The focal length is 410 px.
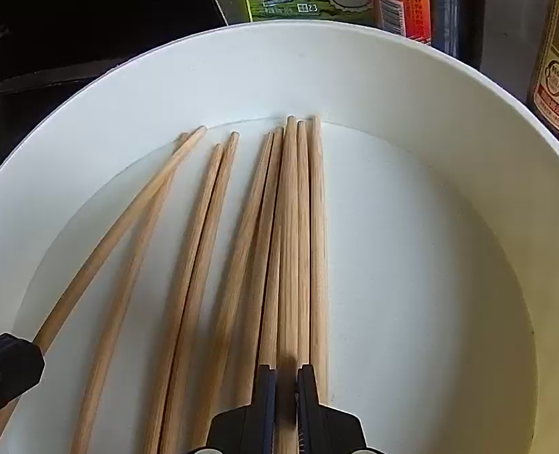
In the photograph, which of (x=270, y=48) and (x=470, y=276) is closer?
(x=470, y=276)

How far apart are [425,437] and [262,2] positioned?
0.307 m

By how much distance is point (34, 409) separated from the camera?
0.169m

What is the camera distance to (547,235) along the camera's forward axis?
4.62 inches

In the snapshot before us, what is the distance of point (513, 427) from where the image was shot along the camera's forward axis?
0.383 ft

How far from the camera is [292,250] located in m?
0.167

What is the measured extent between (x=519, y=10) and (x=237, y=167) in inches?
9.62

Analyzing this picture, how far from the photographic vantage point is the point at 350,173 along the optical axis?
0.187 metres

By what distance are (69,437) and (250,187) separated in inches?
5.88

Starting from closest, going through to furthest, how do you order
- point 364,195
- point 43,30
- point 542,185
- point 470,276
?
1. point 542,185
2. point 470,276
3. point 364,195
4. point 43,30

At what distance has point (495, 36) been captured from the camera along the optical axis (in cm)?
25.1

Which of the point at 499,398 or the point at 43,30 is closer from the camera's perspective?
the point at 499,398

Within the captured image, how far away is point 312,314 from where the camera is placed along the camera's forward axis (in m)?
0.155

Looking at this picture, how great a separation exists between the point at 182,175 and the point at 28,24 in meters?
0.304

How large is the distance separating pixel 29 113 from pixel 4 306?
277mm

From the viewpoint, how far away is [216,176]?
0.204m

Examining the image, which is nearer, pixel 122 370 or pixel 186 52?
pixel 122 370

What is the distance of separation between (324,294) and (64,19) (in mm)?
350

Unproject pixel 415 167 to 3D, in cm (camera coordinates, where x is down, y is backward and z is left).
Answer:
(-2.8, -17.9, -6.1)

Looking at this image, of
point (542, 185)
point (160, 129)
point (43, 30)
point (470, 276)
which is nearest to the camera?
point (542, 185)

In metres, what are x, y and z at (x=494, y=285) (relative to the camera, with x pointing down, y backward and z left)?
(0.021, -0.145, -0.085)

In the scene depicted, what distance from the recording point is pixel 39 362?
129mm

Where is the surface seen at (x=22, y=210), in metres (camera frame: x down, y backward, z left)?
(-0.014, -0.199, 0.144)
